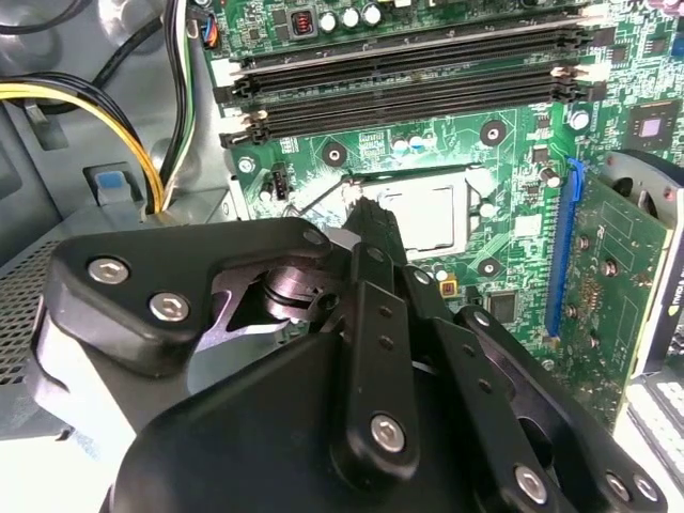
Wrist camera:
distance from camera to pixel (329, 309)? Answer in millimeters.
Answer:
112 mm
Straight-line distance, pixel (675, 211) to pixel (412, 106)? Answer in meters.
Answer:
0.108 m
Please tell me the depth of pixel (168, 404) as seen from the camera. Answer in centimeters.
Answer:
6.8 cm
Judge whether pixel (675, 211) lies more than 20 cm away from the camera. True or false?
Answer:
false
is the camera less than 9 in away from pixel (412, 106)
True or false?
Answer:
true
